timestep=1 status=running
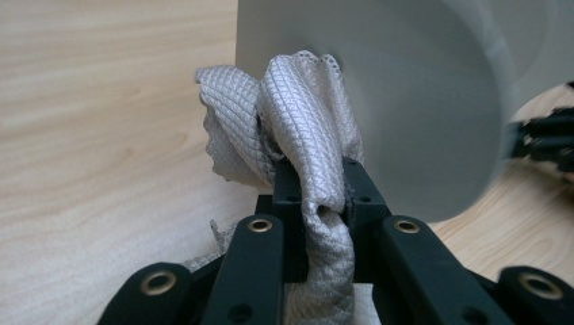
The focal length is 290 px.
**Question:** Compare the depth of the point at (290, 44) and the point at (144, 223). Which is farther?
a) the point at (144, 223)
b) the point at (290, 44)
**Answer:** a

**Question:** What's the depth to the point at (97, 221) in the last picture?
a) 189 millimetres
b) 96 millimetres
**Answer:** a

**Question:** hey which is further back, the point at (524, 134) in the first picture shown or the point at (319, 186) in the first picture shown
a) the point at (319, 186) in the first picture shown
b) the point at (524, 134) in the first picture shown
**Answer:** b

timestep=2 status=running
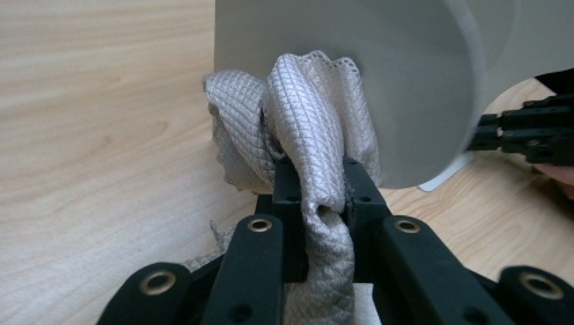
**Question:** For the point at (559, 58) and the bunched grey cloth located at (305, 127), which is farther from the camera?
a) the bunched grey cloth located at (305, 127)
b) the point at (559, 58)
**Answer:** b

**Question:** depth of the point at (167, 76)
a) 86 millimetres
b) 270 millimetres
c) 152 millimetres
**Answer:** b

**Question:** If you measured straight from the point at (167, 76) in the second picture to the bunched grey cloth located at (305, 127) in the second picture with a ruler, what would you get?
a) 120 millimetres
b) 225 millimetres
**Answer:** b

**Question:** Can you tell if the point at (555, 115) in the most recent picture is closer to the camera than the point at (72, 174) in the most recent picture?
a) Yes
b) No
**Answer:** b

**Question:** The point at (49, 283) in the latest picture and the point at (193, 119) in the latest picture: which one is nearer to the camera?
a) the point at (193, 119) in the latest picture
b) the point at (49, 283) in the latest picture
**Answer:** b

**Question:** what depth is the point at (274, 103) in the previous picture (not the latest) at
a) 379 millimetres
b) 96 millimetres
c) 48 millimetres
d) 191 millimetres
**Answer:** b

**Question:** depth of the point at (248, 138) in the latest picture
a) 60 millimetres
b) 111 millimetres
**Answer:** b

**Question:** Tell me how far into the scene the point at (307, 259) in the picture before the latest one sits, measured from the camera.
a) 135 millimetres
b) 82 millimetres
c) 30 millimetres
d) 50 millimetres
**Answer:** b

